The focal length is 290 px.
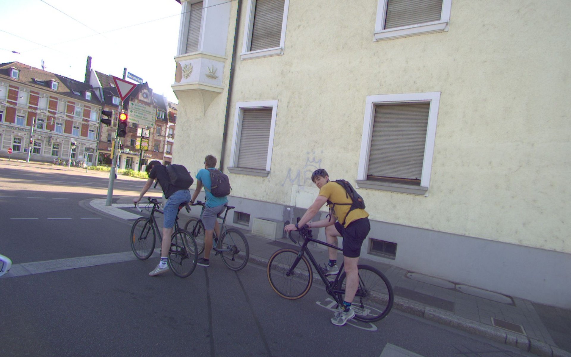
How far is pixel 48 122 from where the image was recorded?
157 feet

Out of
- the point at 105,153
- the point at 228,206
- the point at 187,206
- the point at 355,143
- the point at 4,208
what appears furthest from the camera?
the point at 105,153

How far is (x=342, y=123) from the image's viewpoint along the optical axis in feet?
23.3

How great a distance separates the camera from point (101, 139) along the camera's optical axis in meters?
55.1

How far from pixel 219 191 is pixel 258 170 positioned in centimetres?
352

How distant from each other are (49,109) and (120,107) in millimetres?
11602

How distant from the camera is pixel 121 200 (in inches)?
466

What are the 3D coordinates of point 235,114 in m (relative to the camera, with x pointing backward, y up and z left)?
(-8.93, 2.11, 1.57)

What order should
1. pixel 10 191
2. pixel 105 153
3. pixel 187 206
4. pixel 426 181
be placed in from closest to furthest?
pixel 187 206 < pixel 426 181 < pixel 10 191 < pixel 105 153

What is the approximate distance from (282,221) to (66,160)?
188 feet

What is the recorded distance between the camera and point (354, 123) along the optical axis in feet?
22.8

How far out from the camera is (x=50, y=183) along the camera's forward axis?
1494 centimetres

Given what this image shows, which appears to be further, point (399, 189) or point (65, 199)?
point (65, 199)

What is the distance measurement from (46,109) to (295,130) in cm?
5691

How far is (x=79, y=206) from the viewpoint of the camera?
959 centimetres

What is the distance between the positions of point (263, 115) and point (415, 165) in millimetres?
4380

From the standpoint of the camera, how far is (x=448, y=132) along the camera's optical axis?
595 cm

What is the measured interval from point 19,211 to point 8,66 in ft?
184

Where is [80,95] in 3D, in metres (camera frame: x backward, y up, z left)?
(-52.15, 15.57, 36.64)

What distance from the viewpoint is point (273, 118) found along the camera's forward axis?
810 cm

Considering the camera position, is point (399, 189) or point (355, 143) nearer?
point (399, 189)

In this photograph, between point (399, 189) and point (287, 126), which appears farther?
point (287, 126)

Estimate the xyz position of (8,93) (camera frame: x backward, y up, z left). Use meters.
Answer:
(-43.50, 13.27, 41.22)
